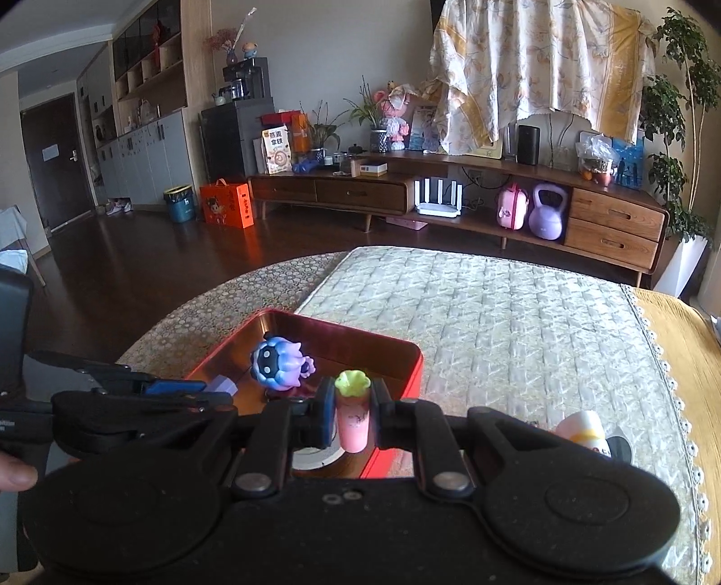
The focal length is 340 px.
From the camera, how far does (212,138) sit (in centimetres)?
213.0

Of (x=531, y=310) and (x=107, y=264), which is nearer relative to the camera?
(x=531, y=310)

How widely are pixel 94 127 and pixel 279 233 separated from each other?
386.1cm

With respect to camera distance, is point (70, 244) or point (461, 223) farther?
point (70, 244)

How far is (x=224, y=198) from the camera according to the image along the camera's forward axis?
215.5 cm

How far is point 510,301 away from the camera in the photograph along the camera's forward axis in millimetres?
449

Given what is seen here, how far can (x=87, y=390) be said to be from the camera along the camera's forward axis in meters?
0.139

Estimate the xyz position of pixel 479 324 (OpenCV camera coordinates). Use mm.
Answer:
(162, 22, 412)

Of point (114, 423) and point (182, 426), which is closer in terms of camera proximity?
point (182, 426)

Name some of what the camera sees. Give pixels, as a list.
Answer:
- pink tube (353, 425)

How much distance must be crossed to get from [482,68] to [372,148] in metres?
0.771

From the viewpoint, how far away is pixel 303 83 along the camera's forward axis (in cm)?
190.4

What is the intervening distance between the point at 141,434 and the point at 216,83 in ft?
9.883

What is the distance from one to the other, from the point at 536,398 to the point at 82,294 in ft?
7.943

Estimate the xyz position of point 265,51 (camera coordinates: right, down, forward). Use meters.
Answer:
(-0.648, -1.876, 1.878)

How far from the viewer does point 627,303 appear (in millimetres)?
419

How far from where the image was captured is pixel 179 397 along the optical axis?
0.578 feet

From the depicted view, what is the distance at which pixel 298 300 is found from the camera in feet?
1.624
